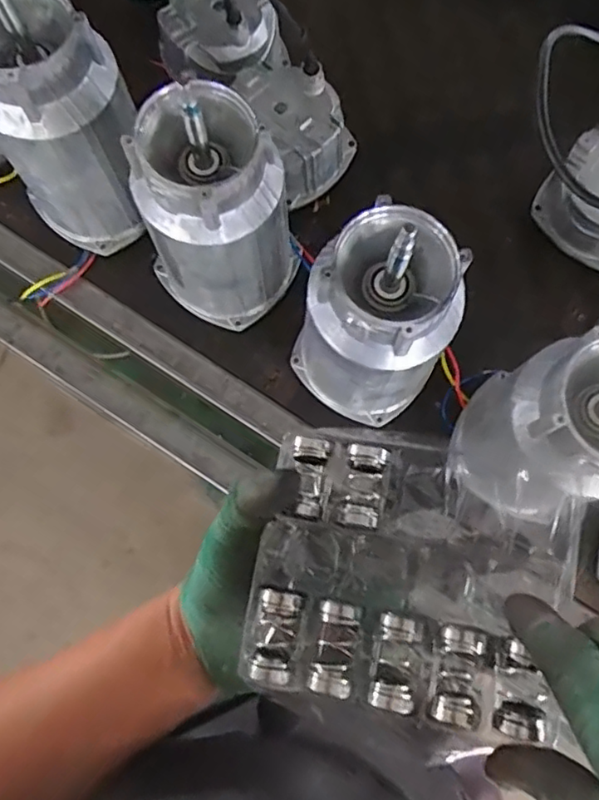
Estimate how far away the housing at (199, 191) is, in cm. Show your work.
Edge pixels: (173, 83), (246, 329)
Real span ≈ 22.1 cm
Span in the image = √((246 - 173)² + (329 - 83)²) = 257 px
Focal length ≈ 600 px
Distance from the camera = focal length · real span / span in the image = 600 · 22.1 / 257 = 51.6 cm
